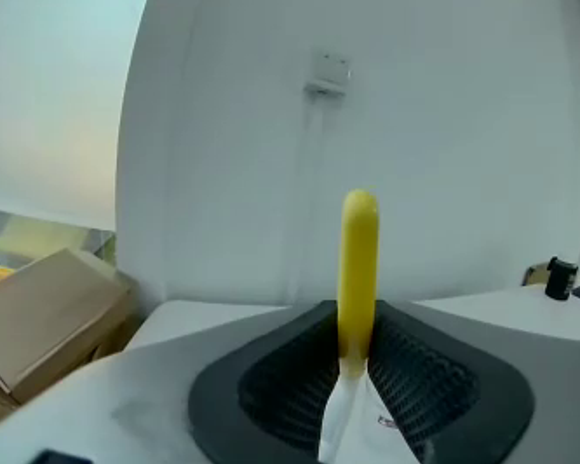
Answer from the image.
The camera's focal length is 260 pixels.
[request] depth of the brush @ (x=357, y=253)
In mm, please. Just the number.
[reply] 90
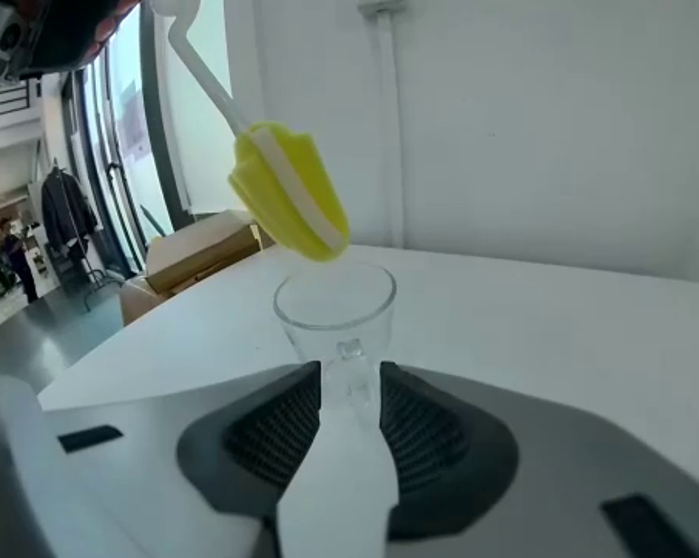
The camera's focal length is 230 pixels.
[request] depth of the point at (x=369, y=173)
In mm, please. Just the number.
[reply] 420
